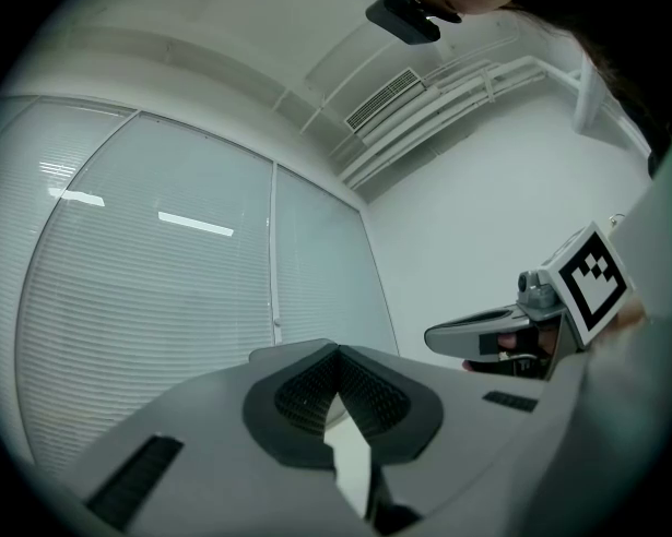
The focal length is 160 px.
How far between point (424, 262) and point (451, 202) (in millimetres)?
637

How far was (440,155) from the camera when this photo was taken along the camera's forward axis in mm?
1459

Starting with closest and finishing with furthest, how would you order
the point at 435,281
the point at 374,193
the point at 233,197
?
1. the point at 233,197
2. the point at 435,281
3. the point at 374,193

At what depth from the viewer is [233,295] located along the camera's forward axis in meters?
0.641

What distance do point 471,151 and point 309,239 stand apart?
192.1 cm

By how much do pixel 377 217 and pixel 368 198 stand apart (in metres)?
0.393

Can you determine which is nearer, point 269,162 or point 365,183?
point 269,162

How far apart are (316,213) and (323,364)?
1290 mm

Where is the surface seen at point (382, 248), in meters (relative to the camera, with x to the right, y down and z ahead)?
(0.489, -0.211, 1.672)

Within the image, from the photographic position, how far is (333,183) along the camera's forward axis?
168.7 centimetres

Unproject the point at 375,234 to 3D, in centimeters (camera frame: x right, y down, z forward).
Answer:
(43.8, -38.5, 178.8)

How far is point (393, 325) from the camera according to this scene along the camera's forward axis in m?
1.376

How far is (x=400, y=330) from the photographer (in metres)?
1.327

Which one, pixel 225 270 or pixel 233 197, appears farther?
pixel 233 197

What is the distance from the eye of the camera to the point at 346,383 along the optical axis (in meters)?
0.093

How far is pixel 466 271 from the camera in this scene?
43.06 inches

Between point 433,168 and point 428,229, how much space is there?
77.8cm

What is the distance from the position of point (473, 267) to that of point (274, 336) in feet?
4.677

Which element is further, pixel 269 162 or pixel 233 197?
pixel 269 162

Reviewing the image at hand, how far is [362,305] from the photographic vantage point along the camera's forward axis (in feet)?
3.983

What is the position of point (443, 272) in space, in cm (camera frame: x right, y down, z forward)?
(88.0, 3.3, 121.6)

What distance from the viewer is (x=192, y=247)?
57.2 centimetres

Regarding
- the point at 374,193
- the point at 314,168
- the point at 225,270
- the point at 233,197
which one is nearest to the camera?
the point at 225,270
